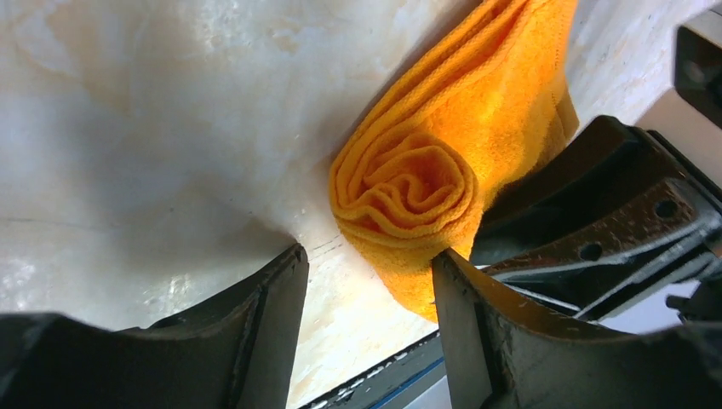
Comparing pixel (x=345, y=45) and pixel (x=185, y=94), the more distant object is pixel (x=345, y=45).
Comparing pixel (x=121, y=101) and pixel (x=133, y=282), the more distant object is pixel (x=133, y=282).
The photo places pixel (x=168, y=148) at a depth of 94 mm.
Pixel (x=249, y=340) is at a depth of 80 mm.
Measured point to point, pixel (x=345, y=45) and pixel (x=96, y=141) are 71 mm apart.
